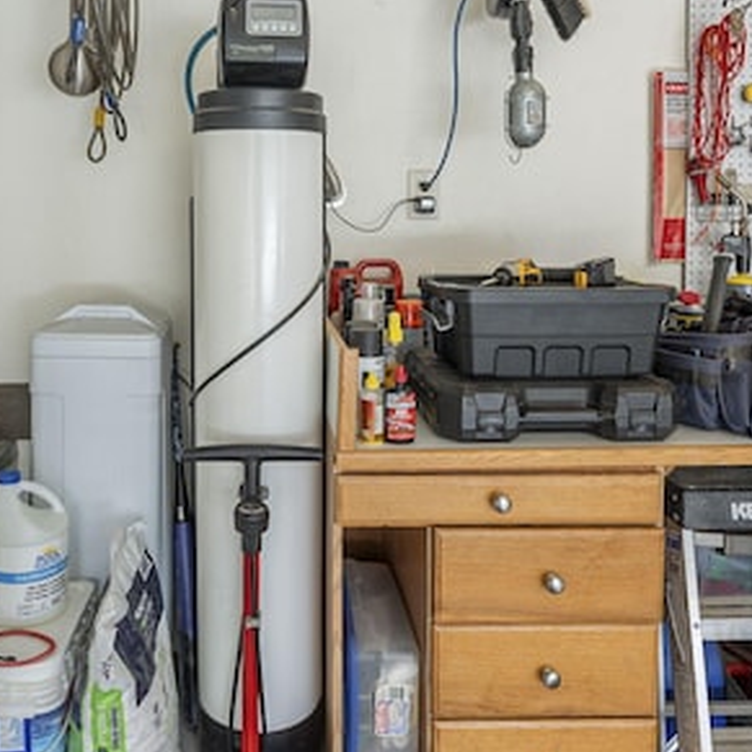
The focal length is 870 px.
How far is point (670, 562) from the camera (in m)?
1.47
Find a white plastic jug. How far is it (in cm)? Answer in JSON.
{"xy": [24, 551], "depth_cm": 150.8}
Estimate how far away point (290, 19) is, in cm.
154.0
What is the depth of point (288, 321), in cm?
153.0
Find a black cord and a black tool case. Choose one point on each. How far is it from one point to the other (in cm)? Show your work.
Black cord: pixel (453, 78), depth ≈ 190.6 cm
Black tool case: pixel (538, 404), depth ≈ 144.4 cm
Offset across the image ≈ 63.2 cm
Depth offset = 190.6 - 144.4 = 46.2 cm
Total distance = √(offset across the image² + depth offset²) = √(63.2² + 46.2²) = 78.3 cm
